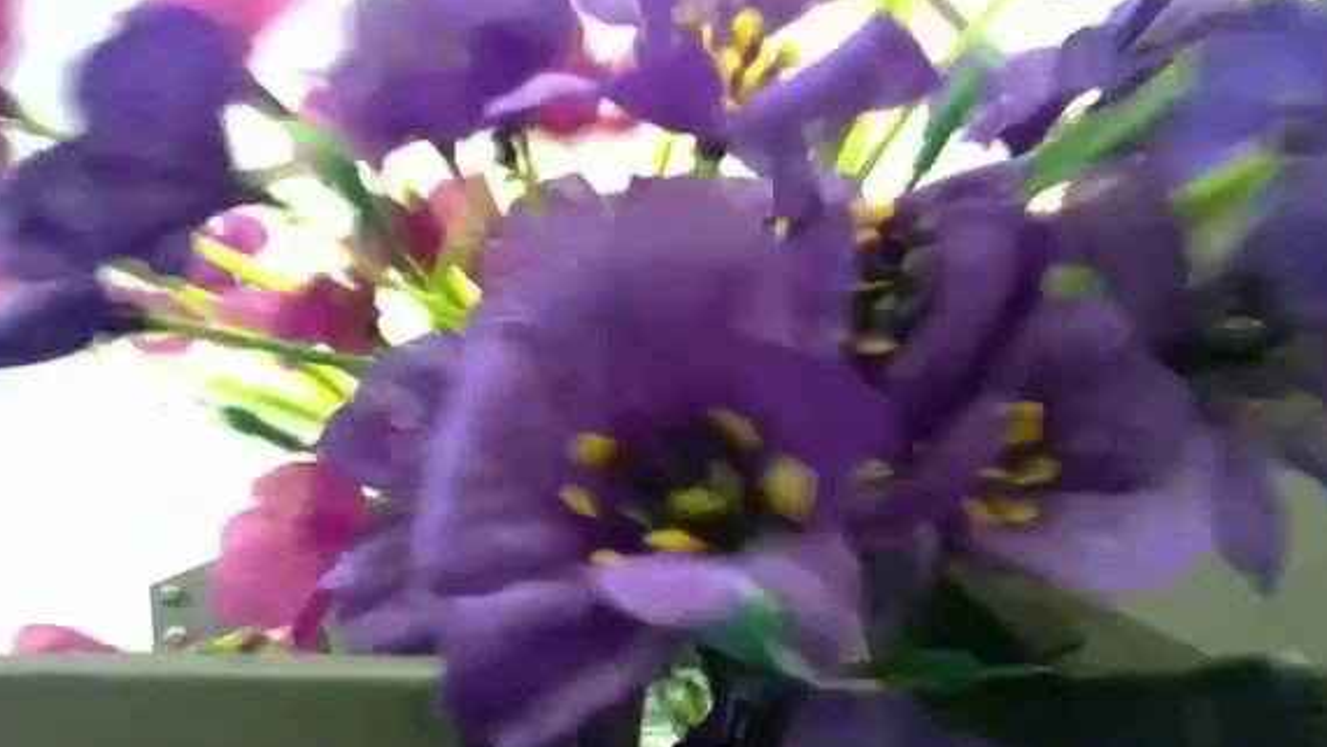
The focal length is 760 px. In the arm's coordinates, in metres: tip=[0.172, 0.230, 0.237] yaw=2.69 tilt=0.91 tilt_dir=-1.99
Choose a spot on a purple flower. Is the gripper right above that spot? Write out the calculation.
Purple flower: at (650, 445)
Going straight down, the gripper lands at: (763, 513)
Offset right in the picture ≈ -0.012 m
Offset up in the picture ≈ -0.009 m (as if seen from straight overhead; perspective puts the point's pixel above the landing spot)
Picture right, in the arm's axes = (cos(yaw), sin(yaw)) = (cos(2.69), sin(2.69)) = (-0.900, 0.436)
Picture up, in the arm's axes = (-sin(yaw), cos(yaw)) = (-0.436, -0.900)
Move = offset right · picture right + offset up · picture up = -0.012 · (-0.900, 0.436) + (-0.009) · (-0.436, -0.900) = (0.015, 0.003) m
New position = tip + move = (0.172, 0.230) + (0.015, 0.003) = (0.187, 0.233) m
Distance to move = √(0.015² + 0.003²) = 0.015 m
Lined up (within 0.02 m)? 0.015 < 0.02, so yes
